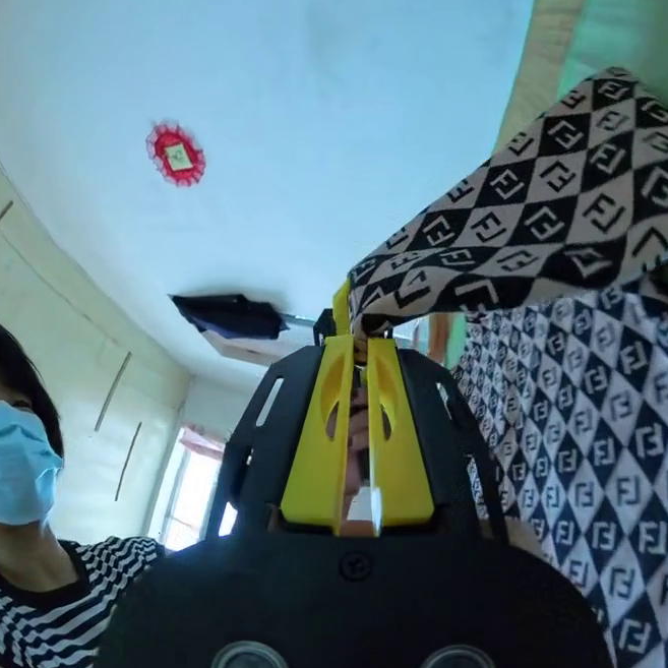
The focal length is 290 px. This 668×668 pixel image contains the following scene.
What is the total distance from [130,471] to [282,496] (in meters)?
4.79

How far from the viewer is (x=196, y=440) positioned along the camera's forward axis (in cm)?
415.8

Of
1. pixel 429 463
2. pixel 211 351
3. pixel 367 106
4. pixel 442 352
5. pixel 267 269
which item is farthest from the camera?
pixel 211 351

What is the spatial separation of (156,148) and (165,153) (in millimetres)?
52

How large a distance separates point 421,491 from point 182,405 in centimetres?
521.3

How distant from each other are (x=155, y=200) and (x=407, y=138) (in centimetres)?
127.1

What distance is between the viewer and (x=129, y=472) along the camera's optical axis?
3.27 meters

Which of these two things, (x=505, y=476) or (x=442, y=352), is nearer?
(x=505, y=476)

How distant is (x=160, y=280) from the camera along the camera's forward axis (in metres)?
2.00

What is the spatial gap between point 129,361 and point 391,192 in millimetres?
3647

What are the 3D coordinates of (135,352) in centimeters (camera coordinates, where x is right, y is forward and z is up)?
(-256.3, 322.7, -20.1)

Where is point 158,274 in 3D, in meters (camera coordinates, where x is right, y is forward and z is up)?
(-1.321, 1.922, 0.457)

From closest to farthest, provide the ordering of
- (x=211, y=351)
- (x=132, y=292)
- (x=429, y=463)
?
1. (x=429, y=463)
2. (x=132, y=292)
3. (x=211, y=351)

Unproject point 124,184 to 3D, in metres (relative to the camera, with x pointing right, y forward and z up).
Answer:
(-1.127, 1.195, 0.800)

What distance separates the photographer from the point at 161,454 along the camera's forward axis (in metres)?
3.99

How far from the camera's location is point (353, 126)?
31.61 inches

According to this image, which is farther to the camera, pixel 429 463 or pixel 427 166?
pixel 427 166

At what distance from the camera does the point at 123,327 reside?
2.95 metres

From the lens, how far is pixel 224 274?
1.74 meters

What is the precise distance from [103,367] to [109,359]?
0.12m

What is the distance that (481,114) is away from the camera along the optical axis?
63.3cm

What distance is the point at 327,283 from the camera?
156.2 cm

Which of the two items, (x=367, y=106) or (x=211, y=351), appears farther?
(x=211, y=351)
